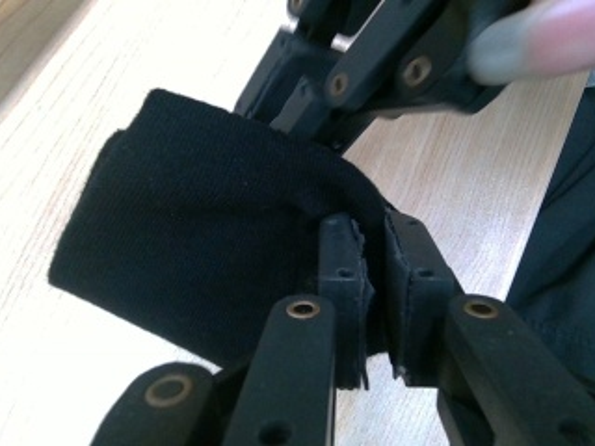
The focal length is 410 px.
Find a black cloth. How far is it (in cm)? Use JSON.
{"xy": [188, 244], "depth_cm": 8.3}
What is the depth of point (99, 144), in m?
0.147
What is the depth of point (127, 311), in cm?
8.6
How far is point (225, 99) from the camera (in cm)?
15.7
